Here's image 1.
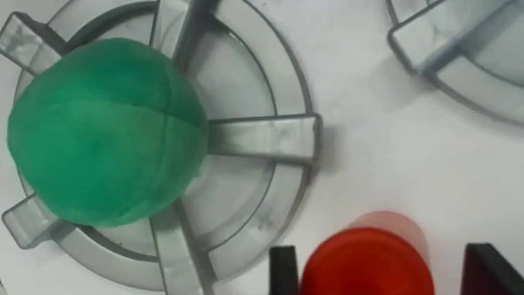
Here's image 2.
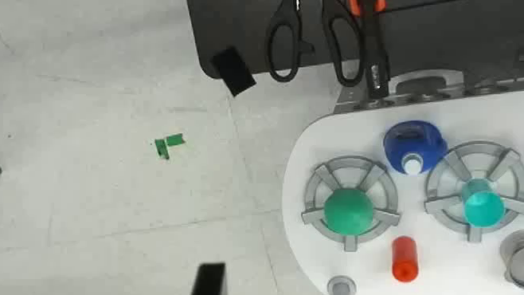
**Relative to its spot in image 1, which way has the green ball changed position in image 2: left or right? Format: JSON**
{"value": "right"}

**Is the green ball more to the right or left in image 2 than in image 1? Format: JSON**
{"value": "right"}

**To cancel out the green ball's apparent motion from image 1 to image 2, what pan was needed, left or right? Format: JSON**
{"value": "right"}

